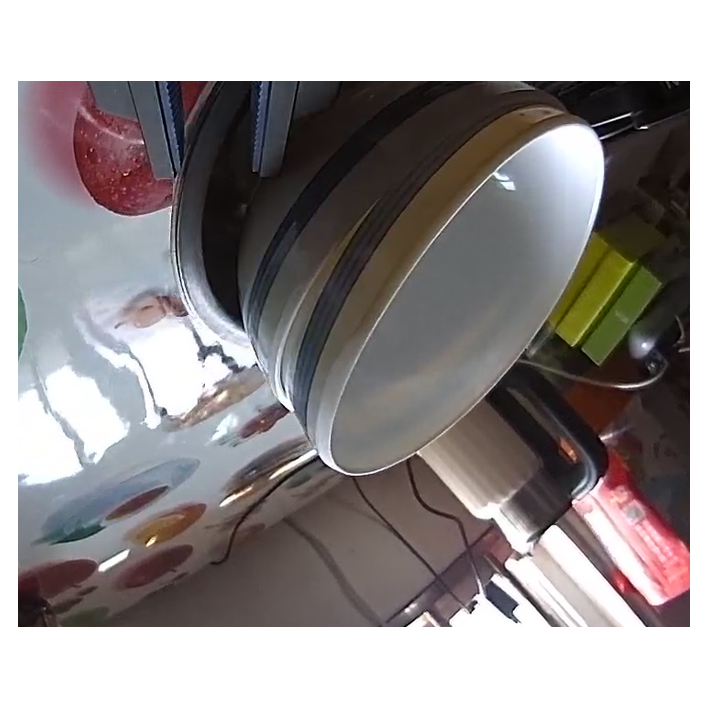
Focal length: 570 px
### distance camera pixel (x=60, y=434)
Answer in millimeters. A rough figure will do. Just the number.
258

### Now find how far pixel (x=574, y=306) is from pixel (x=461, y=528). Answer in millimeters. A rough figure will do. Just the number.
369

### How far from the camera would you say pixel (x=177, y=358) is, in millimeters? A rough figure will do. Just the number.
284

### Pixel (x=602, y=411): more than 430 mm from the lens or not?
Yes.

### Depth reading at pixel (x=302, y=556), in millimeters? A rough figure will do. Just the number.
738

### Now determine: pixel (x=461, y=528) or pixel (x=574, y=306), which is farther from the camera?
pixel (x=461, y=528)

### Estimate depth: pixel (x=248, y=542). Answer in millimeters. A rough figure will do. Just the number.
713

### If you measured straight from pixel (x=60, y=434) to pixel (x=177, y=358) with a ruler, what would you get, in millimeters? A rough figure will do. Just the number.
74

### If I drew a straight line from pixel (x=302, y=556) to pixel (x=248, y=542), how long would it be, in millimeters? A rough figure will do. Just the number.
79

